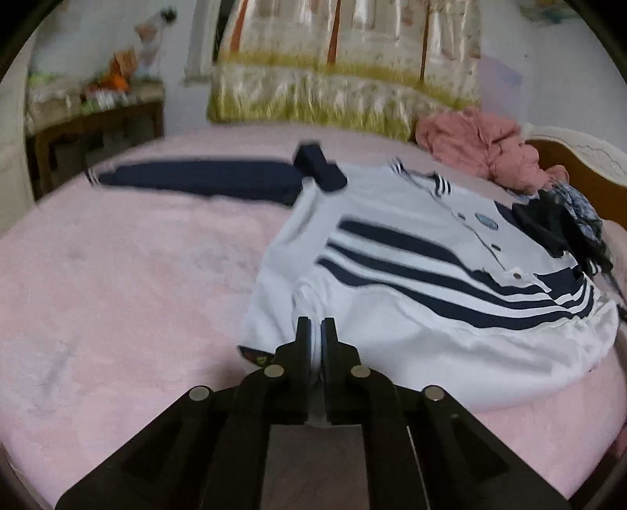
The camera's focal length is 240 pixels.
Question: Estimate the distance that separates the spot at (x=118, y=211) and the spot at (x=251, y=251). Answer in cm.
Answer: 22 cm.

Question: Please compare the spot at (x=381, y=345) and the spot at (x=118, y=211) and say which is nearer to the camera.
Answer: The spot at (x=381, y=345).

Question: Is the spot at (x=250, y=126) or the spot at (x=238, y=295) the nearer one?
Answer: The spot at (x=238, y=295).

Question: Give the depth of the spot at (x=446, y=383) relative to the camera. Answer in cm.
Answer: 11 cm.

